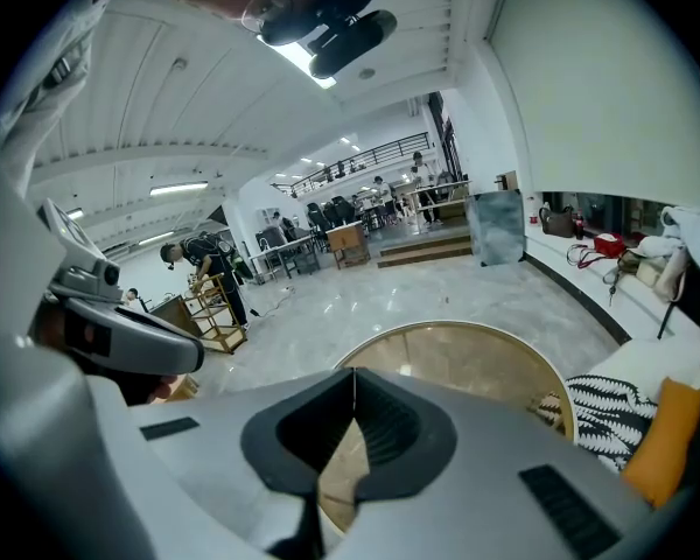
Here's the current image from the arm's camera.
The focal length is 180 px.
<question>Looking at this photo, would you say the table at (487,364) is nearer to the camera than the point at (487,322)? Reply YES or NO.</question>
<answer>YES</answer>
<question>quick q: the point at (352,218) under 9 m from the cam? Reply YES or NO.</question>
<answer>YES</answer>
<question>Is the point at (343,259) at a shallower depth than the point at (382,342)? Reply YES or NO.</question>
<answer>NO</answer>
<question>How far would I have to move to get from the table at (487,364) to the point at (370,271) in a straight line? [m] Leave out the unit.</question>
<answer>2.27</answer>
<question>Tell me which of the point at (392,333) and the point at (293,246) is more distant from the lens.</question>
<answer>point at (293,246)</answer>
<question>From where this photo was taken, how far away is the point at (370,271)? [m] Leave out the unit.</question>
<answer>2.66</answer>
